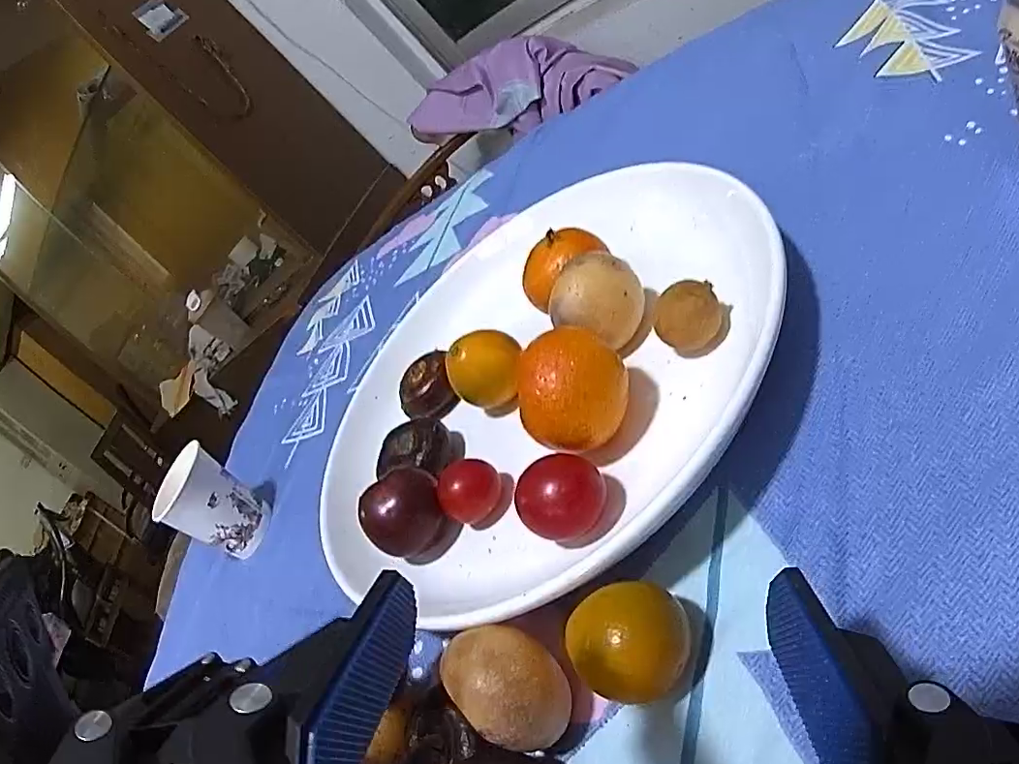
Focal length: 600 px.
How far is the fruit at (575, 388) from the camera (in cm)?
21.3
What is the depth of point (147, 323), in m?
1.51
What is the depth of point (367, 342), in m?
0.48
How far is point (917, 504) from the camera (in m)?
0.16
